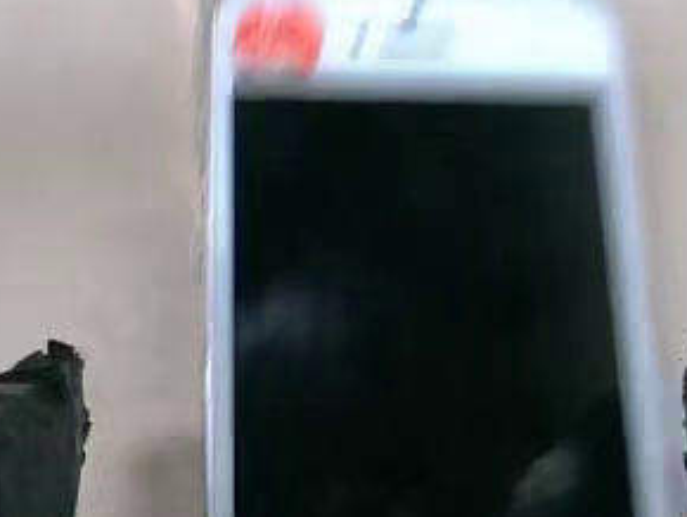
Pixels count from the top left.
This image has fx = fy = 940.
<question>Camera distance of the point at (446, 84)?</question>
<answer>13.8 cm.</answer>
<question>Give the depth of the point at (411, 480) relative to the camera.</question>
<answer>11.9 cm.</answer>
<question>Is it the point at (20, 387) or the point at (541, 205) that's farther from the camera?</question>
<answer>The point at (541, 205).</answer>
<question>what is the distance from camera to the point at (309, 456) minus the distance to the point at (43, 492)</question>
<answer>3.8 cm.</answer>
